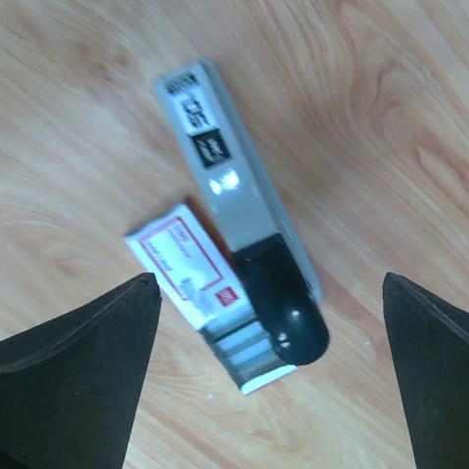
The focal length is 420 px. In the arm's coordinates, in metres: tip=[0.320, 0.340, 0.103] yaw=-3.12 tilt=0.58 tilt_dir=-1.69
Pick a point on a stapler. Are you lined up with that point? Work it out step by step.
Stapler: at (267, 254)
Going straight down, the gripper lands at: (250, 248)
Error right in the picture ≈ 0.007 m
Error up in the picture ≈ -0.003 m
Picture right, in the arm's axes = (cos(yaw), sin(yaw)) = (cos(-3.12), sin(-3.12)) = (-1.000, -0.022)
Picture up, in the arm's axes = (-sin(yaw), cos(yaw)) = (0.022, -1.000)
Move = error right · picture right + error up · picture up = 0.007 · (-1.000, -0.022) + (-0.003) · (0.022, -1.000) = (-0.007, 0.003) m
Goal = tip + move = (0.320, 0.340) + (-0.007, 0.003) = (0.313, 0.343) m
Distance to move = √((-0.007)² + 0.003²) = 0.008 m
Lined up (within 0.02 m)? 0.008 < 0.02, so yes
